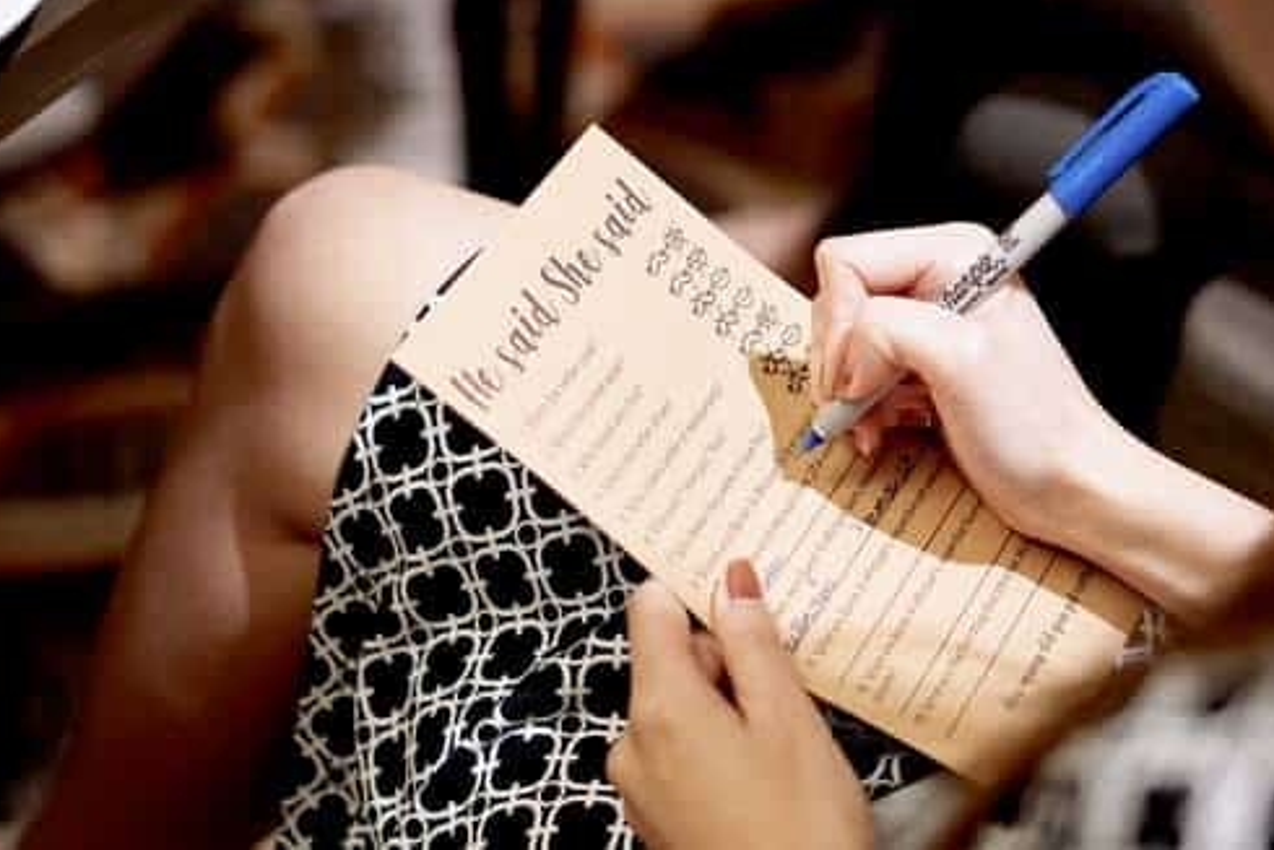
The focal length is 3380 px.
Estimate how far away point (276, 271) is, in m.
0.90
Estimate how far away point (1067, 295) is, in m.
0.94
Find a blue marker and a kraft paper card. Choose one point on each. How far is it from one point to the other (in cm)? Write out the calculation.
Blue marker: pixel (1043, 214), depth ≈ 82.6 cm
Kraft paper card: pixel (724, 484), depth ≈ 83.2 cm
Difference in the image plane ≈ 10.3 cm
Depth difference = 83.2 - 82.6 = 0.6 cm
Straight-line distance = sqrt(difference in the image plane^2 + depth difference^2) = sqrt(10.3^2 + 0.6^2) = 10.3 cm
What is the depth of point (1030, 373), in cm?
83.3
